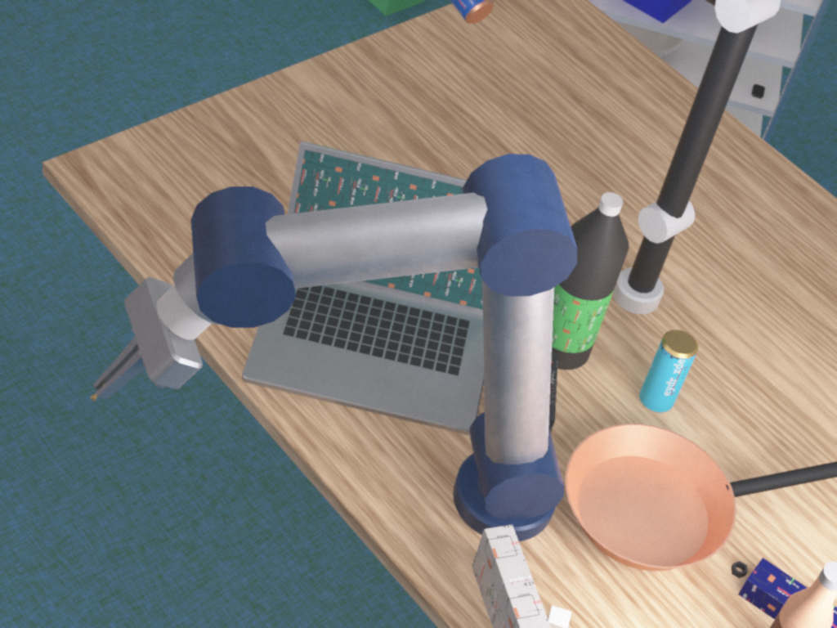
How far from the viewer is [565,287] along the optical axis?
6.962ft

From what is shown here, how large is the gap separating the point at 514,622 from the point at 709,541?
1.165ft

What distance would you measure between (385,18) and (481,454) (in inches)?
87.60

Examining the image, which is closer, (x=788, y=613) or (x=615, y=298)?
(x=788, y=613)

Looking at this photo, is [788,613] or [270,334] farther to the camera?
[270,334]

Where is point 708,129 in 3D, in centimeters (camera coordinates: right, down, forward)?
(40.1, -25.5, 207.1)

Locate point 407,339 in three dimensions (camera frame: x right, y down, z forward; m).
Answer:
(-0.016, 0.038, 2.209)

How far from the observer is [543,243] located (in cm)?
158.5

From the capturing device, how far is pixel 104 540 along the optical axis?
9.122 ft

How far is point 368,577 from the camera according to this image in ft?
9.232

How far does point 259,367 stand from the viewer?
2133 mm

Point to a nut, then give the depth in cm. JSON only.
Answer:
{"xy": [736, 571], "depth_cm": 202.5}

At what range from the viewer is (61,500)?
2824 mm

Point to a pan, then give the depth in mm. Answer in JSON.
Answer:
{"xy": [660, 495], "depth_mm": 2099}

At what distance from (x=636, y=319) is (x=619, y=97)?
1.764ft

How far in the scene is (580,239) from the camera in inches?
81.31

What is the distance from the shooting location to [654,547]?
2039 mm

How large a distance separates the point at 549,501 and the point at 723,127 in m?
0.989

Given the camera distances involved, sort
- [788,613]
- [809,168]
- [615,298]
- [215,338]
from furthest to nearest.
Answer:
[809,168] → [615,298] → [215,338] → [788,613]
